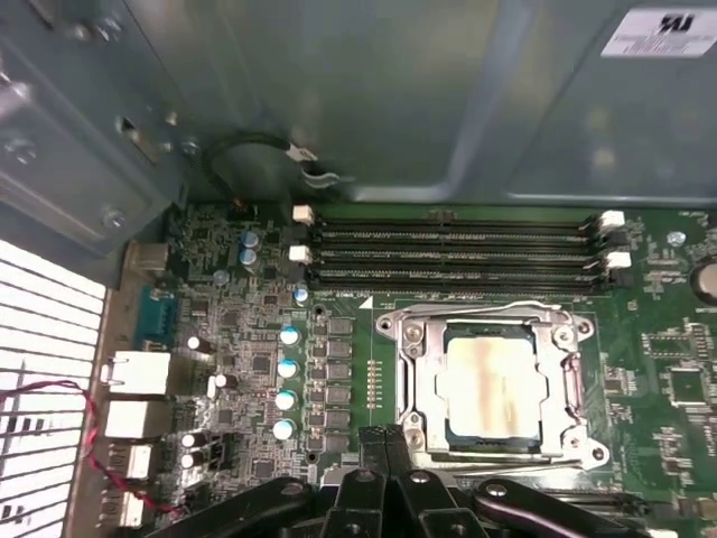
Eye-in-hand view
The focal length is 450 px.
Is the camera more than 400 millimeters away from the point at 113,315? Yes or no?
No
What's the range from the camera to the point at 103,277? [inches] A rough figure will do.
7
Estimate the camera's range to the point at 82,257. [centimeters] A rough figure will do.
16
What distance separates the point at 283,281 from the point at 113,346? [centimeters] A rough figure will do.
8
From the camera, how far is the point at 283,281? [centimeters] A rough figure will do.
22
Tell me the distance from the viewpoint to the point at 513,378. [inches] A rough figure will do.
8
